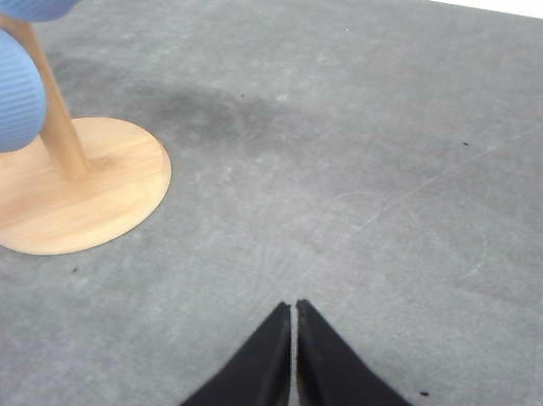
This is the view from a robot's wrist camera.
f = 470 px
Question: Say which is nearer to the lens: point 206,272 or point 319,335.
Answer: Point 319,335

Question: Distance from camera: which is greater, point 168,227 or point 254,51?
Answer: Point 254,51

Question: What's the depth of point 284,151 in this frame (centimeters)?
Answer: Around 42.6 cm

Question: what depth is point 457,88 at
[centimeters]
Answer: Around 49.1 cm

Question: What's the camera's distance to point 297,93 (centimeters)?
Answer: Around 48.8 cm

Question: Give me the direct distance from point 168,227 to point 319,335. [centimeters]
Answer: Around 28.1 cm

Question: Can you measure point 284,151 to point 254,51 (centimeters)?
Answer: Around 18.0 cm

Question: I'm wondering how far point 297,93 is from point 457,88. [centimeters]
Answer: Around 17.1 cm

